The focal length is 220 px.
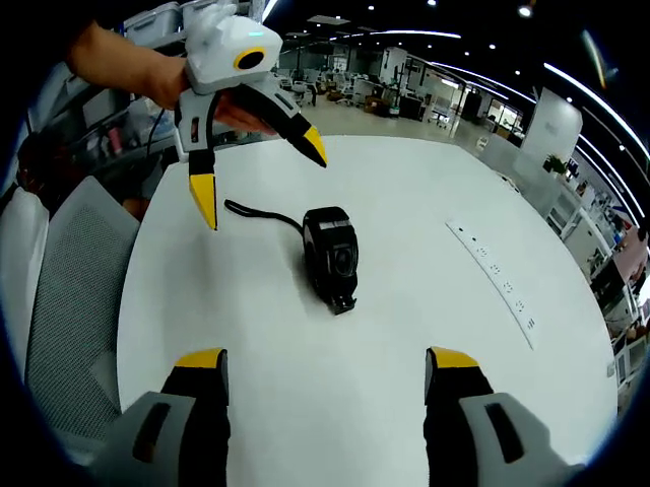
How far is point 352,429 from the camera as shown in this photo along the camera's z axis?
5.88 inches

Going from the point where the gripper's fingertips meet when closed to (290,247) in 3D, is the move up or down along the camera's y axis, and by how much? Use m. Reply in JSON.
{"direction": "up", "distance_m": 0.066}

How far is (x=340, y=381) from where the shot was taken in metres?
0.183

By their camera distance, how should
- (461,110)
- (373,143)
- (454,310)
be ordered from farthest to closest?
(461,110) > (373,143) > (454,310)

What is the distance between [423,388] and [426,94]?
5974mm

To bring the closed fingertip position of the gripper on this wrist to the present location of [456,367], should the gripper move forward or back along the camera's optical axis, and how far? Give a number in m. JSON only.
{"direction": "back", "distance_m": 0.047}

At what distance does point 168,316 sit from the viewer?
199 millimetres

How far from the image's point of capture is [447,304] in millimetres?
250

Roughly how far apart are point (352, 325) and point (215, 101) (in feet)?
0.864

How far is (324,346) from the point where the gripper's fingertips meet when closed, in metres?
0.089

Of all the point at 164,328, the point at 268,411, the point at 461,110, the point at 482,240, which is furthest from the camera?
the point at 461,110

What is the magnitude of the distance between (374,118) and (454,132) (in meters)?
2.104

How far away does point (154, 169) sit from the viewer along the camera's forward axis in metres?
1.090

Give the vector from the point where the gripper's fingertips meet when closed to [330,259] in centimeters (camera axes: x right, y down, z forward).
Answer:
(-0.2, -5.4, 7.6)

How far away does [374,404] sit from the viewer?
0.551 ft

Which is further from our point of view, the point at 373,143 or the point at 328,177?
the point at 373,143

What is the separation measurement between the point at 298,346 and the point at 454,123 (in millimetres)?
6211

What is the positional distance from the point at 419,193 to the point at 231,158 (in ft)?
1.486

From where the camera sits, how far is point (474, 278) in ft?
0.932

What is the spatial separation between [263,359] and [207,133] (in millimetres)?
216

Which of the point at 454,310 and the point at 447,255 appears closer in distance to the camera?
the point at 454,310

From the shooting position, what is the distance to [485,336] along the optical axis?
0.218 m

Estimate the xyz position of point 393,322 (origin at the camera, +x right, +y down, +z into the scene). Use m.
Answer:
(0.074, 0.082, 0.230)

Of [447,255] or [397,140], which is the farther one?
[397,140]

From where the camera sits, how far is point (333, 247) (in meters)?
0.200

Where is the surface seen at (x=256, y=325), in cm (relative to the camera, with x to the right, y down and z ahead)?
(-7.8, 8.1, 21.3)

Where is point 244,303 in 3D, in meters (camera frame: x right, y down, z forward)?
(-0.096, 0.061, 0.227)
